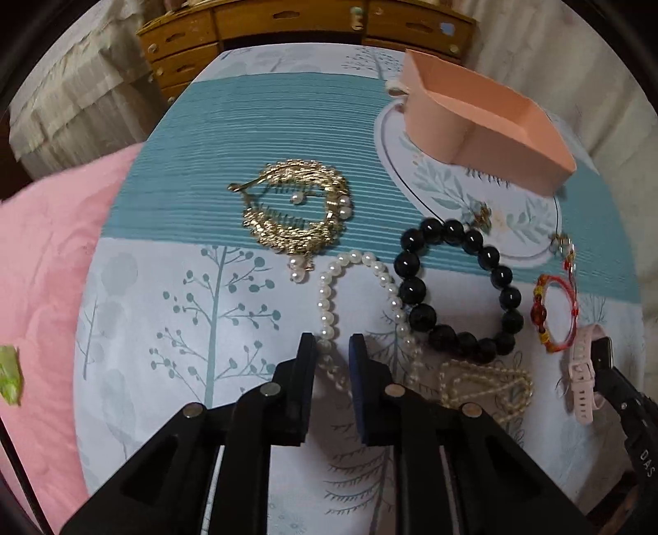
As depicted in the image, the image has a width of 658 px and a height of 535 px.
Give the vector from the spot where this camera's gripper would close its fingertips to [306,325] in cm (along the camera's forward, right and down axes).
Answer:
(0.2, -1.1, -1.0)

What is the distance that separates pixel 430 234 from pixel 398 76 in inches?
9.10

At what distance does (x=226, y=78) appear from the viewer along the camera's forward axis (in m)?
0.218

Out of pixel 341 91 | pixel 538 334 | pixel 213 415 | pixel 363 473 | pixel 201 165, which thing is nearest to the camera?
pixel 213 415

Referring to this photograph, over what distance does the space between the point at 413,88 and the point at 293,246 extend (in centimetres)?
16.6

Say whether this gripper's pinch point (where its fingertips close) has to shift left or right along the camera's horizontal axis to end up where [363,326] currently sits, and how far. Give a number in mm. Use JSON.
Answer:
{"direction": "right", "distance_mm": 19}

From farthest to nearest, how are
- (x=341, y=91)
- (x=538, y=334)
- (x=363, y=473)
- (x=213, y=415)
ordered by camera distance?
(x=341, y=91) → (x=538, y=334) → (x=363, y=473) → (x=213, y=415)

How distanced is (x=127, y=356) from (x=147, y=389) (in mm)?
27

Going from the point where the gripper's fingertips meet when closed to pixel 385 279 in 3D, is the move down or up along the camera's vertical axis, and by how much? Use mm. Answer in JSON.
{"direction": "up", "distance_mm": 35}

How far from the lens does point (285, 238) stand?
0.142 meters

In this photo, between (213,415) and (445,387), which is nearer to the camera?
(213,415)

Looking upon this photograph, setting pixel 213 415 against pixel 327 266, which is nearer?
pixel 213 415

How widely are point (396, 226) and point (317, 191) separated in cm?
5.6

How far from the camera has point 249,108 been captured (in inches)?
7.58

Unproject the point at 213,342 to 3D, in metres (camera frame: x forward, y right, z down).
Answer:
(0.128, -0.064, 0.035)

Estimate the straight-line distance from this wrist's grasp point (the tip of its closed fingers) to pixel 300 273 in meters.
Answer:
0.042

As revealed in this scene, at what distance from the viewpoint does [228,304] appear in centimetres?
13.5

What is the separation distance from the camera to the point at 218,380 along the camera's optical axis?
12.2 cm

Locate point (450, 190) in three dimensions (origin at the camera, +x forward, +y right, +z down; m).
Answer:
(0.164, 0.091, -0.066)

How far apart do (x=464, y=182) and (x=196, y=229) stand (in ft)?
0.656

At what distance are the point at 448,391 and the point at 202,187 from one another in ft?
0.687

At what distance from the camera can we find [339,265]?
14.3cm

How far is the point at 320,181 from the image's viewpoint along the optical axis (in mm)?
160

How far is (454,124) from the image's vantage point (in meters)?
0.136

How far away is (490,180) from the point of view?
17.1 centimetres

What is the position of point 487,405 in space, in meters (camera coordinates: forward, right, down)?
(0.117, 0.097, 0.077)
